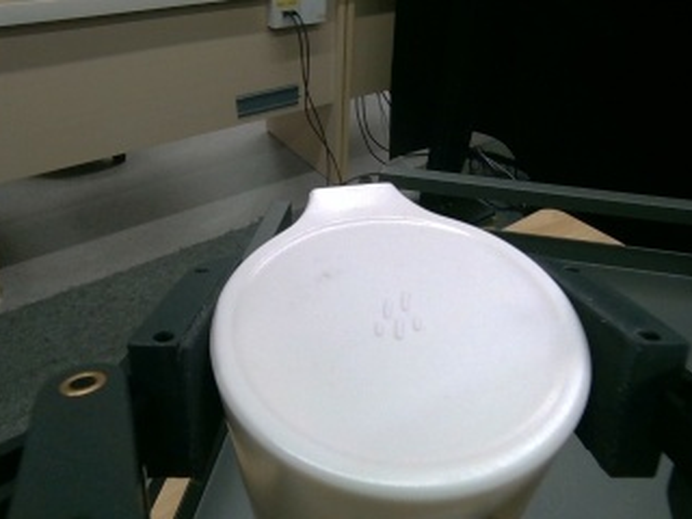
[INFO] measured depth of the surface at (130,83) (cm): 118
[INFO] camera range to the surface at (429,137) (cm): 161
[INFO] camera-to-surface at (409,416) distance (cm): 6
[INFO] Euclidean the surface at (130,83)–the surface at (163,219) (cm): 58
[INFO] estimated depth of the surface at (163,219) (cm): 167
